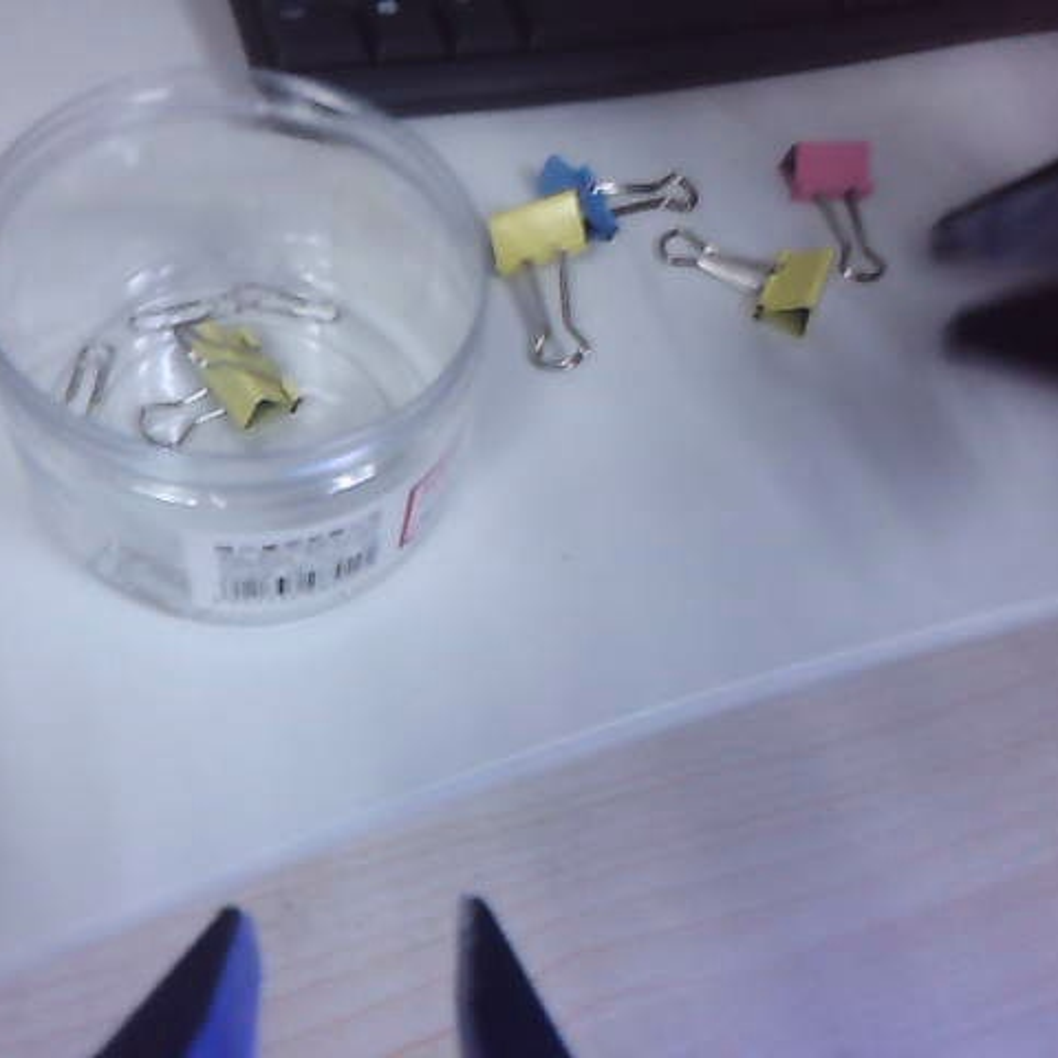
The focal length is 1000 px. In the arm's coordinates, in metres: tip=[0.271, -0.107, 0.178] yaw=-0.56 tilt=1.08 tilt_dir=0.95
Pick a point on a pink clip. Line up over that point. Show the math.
Pink clip: at (823, 170)
Where the gripper would land: (330, 1052)
Offset right in the picture ~ 0.132 m
Offset up in the picture ~ 0.248 m
Picture right, in the arm's axes = (cos(yaw), sin(yaw)) = (cos(-0.56), sin(-0.56)) = (0.847, -0.531)
Picture up, in the arm's axes = (-sin(yaw), cos(yaw)) = (0.531, 0.847)
Move = offset right * picture right + offset up * picture up = 0.132 * (0.847, -0.531) + 0.248 * (0.531, 0.847) = (0.243, 0.140) m
Target = tip + move = (0.271, -0.107) + (0.243, 0.140) = (0.514, 0.033) m
Distance to move = sqrt(0.243**2 + 0.140**2) = 0.280 m
Lined up before the move (within 0.02 m)? 0.280 >= 0.02, so no
